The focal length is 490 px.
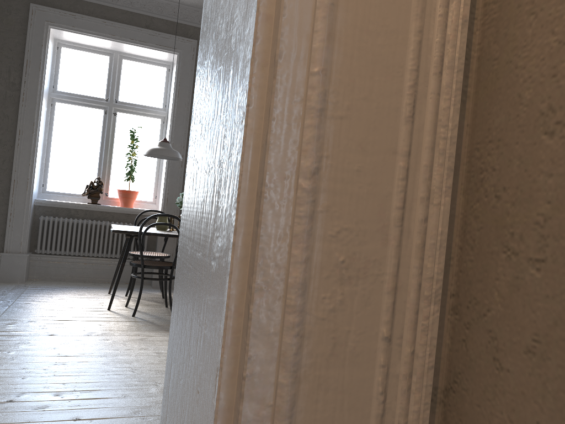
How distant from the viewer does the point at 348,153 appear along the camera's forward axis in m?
0.45

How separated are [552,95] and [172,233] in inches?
177

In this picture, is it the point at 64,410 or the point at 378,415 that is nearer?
the point at 378,415

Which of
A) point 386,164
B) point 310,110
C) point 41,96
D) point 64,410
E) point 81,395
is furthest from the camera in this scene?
point 41,96

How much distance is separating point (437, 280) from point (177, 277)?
0.42 m

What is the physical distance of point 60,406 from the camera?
2.32 m

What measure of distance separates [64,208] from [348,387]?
584cm

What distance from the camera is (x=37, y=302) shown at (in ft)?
14.5

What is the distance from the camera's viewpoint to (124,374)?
2.84 m

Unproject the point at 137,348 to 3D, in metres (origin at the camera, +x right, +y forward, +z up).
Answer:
(-1.14, 3.35, -0.93)

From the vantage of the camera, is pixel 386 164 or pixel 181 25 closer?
pixel 386 164

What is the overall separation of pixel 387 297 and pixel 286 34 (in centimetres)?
26

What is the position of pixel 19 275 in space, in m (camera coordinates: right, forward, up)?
(-3.03, 5.20, -0.68)

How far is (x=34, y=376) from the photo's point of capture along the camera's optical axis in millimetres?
2667

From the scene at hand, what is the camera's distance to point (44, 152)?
564 cm

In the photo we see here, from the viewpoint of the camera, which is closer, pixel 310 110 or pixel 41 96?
pixel 310 110

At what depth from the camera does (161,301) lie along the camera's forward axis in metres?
5.02

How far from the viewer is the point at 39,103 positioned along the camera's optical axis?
17.2ft

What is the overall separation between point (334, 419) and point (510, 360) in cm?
17

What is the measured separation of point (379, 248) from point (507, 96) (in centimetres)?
20

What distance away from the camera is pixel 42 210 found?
5.51m

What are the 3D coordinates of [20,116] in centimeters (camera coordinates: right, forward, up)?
(-301, 518, 101)

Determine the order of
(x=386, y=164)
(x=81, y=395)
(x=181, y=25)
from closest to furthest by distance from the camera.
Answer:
1. (x=386, y=164)
2. (x=81, y=395)
3. (x=181, y=25)
